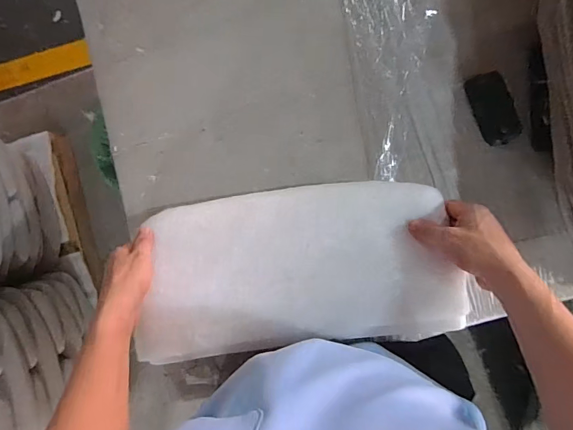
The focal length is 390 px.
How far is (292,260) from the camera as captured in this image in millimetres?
550

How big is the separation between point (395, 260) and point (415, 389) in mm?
192

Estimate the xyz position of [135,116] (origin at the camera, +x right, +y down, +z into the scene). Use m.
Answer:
(-0.251, -0.165, 0.634)

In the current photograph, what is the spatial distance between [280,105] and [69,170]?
107.9 cm

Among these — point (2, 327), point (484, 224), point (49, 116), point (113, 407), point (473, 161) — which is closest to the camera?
point (113, 407)

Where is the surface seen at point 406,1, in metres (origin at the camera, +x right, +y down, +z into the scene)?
(0.188, -0.336, 0.619)

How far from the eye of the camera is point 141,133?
632mm

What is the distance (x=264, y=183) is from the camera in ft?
2.009

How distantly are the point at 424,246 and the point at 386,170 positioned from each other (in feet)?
0.460

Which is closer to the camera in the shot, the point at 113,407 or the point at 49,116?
the point at 113,407

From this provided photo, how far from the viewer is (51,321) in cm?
105.4

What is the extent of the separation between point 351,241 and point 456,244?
0.133m

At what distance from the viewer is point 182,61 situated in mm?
642

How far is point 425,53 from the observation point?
0.610 m

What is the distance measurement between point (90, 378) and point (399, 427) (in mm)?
317

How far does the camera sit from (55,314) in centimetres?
108.7

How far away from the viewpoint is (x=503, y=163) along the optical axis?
1.964 ft

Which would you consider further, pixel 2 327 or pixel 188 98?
pixel 2 327

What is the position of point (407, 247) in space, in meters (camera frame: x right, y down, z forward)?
(0.162, 0.044, 0.531)

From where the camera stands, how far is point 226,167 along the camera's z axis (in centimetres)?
62.4

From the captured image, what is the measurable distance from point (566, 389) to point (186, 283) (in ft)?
1.446

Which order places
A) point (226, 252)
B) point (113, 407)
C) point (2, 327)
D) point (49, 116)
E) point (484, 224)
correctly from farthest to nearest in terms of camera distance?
point (49, 116), point (2, 327), point (226, 252), point (484, 224), point (113, 407)
